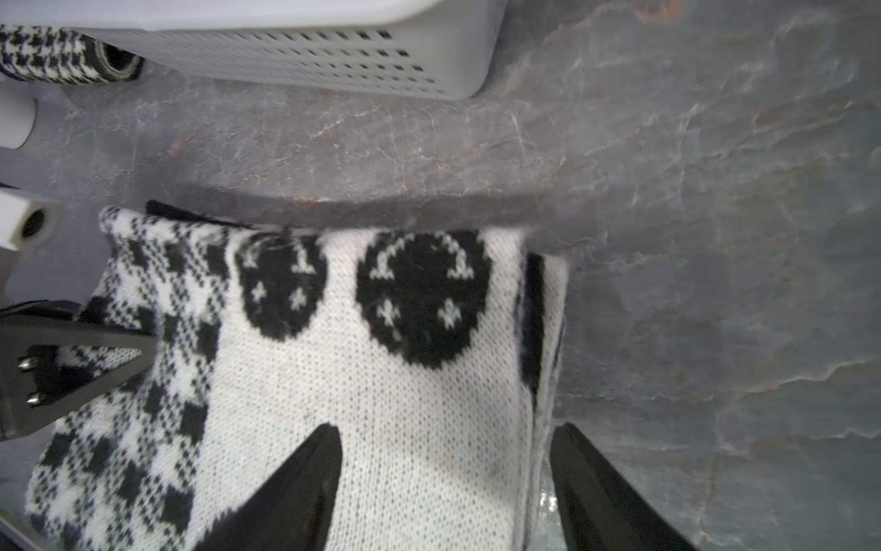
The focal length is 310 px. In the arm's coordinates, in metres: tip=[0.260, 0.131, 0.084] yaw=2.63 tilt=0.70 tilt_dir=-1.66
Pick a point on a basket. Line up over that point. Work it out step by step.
Basket: pixel (423, 56)
Going straight down, the gripper lands at: (464, 421)
Gap right in the picture: about -0.013 m
Gap up in the picture: about 0.140 m
Picture right, in the arm's axes = (cos(yaw), sin(yaw)) = (cos(2.63), sin(2.63)) = (-0.872, 0.490)
Picture up, in the arm's axes = (-sin(yaw), cos(yaw)) = (-0.490, -0.872)
Move = gap right * picture right + gap up * picture up = -0.013 * (-0.872, 0.490) + 0.140 * (-0.490, -0.872) = (-0.057, -0.128) m
Goal = tip + move = (0.260, 0.131) + (-0.057, -0.128) = (0.203, 0.003) m
Length of the move = sqrt((-0.057)^2 + (-0.128)^2) = 0.140 m
Lined up to begin with (within 0.02 m)? 0.140 >= 0.02, so no
